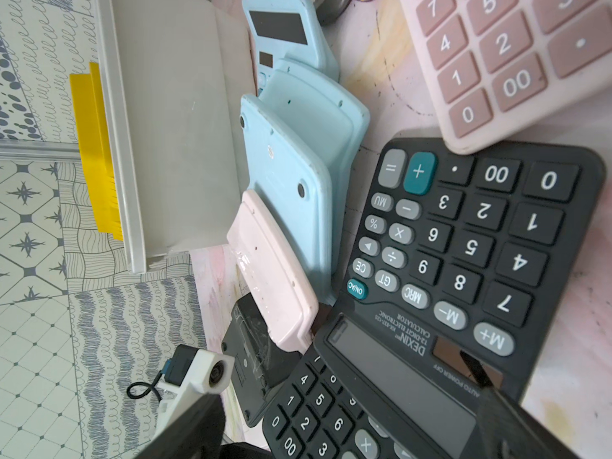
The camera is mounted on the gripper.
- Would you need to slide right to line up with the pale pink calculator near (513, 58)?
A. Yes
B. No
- A.
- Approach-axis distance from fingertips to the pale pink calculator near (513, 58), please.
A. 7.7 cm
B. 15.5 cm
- A.
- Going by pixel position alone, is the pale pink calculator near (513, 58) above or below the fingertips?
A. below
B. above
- B.
